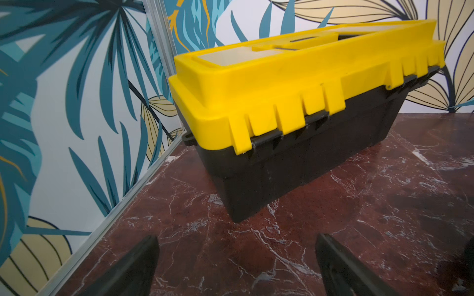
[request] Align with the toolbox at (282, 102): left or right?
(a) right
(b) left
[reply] a
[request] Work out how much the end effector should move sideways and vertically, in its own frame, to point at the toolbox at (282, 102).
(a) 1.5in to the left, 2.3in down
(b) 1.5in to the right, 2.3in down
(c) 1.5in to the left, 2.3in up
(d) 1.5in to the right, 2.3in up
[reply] d
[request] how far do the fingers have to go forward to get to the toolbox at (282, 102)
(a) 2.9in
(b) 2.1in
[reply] a
